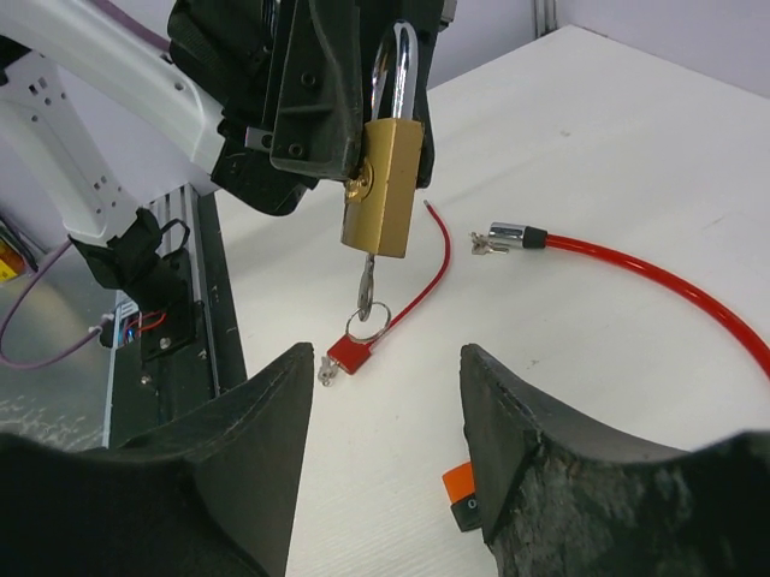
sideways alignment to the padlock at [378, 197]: 0.1 inches to the left
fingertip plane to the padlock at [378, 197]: 1.0 inches
